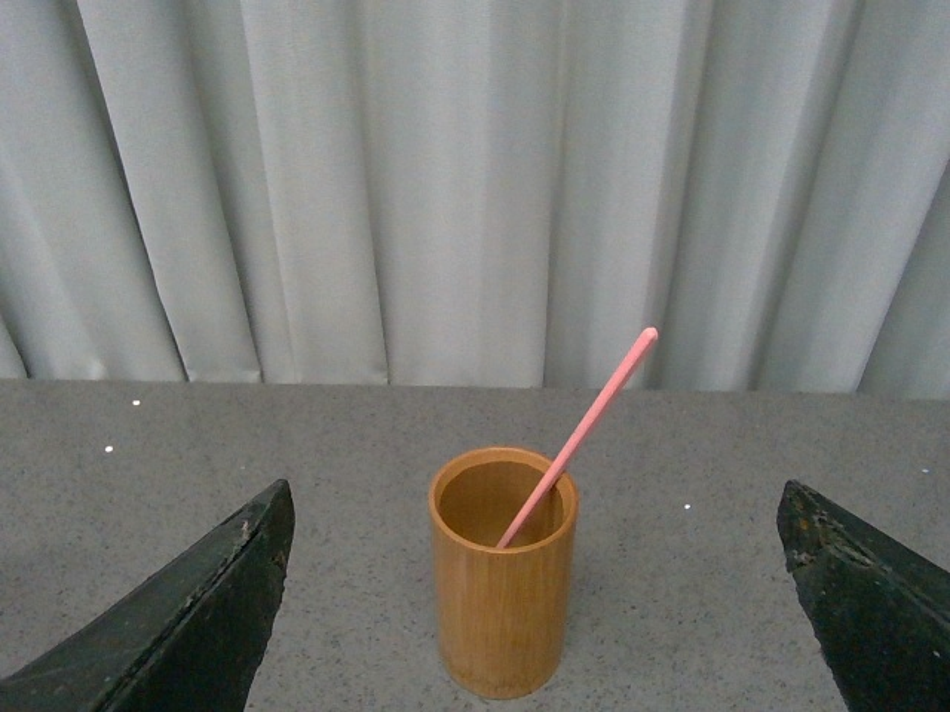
The approach depth from the fingertips to the pink chopstick near (644, 341) is about 189 millimeters.
The pink chopstick near (644, 341) is positioned to the gripper's right.
